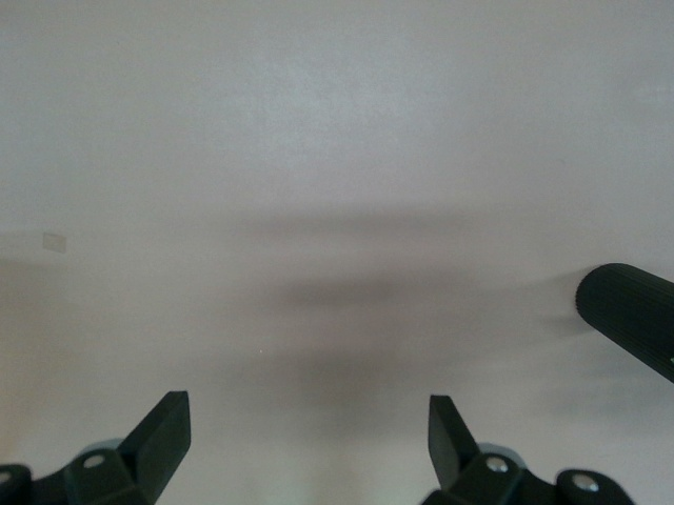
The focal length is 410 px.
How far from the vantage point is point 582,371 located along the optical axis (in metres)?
0.58

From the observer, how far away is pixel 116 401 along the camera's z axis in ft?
1.90

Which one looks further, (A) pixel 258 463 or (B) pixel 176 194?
(A) pixel 258 463

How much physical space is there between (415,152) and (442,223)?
98 mm

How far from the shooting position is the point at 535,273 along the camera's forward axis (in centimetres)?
54.3

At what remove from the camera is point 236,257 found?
531 millimetres

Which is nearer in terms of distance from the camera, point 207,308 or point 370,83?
point 370,83

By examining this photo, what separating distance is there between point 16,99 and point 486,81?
0.56m

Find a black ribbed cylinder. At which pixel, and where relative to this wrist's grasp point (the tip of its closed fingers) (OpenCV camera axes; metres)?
[633,316], offset (0.338, 0.009, 0.285)

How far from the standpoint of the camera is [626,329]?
45.6cm

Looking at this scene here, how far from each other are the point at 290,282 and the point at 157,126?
252 mm

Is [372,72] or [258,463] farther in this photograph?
[258,463]

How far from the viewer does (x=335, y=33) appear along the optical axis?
0.47m

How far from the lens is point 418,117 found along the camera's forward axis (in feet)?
1.62

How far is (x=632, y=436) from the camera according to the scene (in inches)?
23.86

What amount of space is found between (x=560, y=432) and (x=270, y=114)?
612 millimetres

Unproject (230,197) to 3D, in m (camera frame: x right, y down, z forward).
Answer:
(-0.138, -0.072, 0.513)

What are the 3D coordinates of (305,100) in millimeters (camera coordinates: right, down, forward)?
(-40, -184, 487)
